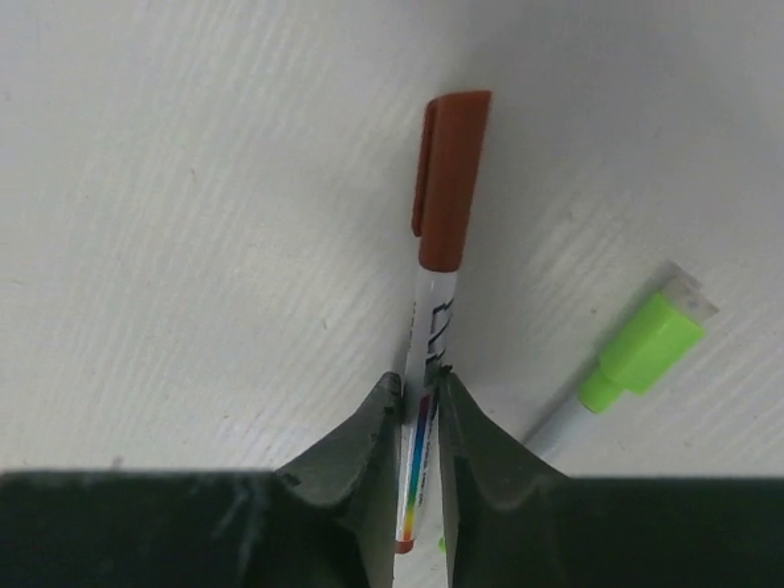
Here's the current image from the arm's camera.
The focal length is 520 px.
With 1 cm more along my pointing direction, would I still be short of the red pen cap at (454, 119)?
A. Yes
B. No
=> A.
